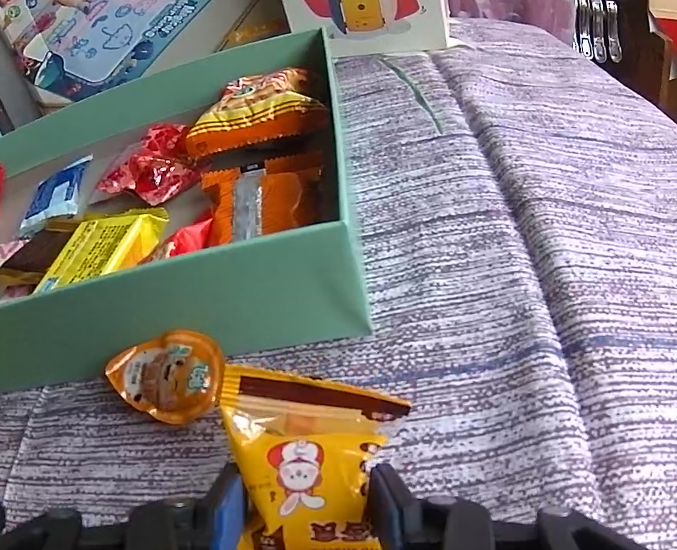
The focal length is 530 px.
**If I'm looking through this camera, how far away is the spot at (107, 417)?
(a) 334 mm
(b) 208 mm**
(b)

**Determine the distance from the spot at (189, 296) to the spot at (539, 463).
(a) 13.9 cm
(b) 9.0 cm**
(a)

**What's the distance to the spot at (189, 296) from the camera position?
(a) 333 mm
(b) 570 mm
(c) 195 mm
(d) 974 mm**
(c)

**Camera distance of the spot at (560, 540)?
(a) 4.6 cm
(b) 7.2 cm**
(b)

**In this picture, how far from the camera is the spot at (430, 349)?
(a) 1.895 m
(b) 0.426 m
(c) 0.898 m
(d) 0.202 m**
(d)

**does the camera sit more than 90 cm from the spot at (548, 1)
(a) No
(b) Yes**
(a)

